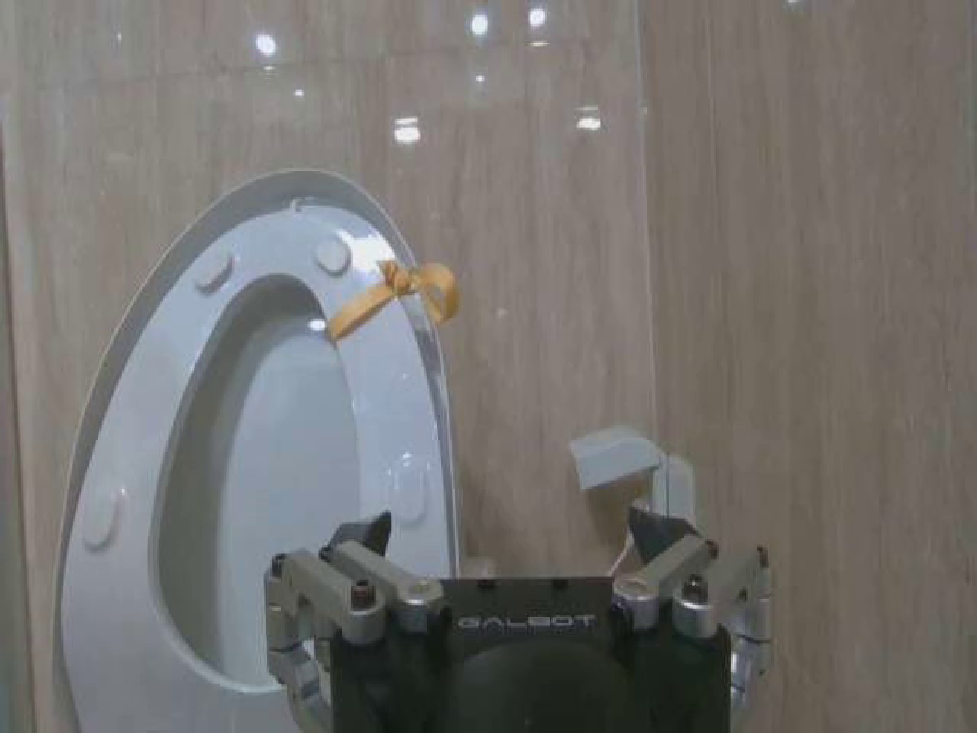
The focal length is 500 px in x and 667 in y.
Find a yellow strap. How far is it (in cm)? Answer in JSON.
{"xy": [432, 281], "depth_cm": 50.5}
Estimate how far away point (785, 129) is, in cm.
48.5
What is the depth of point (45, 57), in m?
0.840
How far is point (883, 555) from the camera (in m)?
0.366
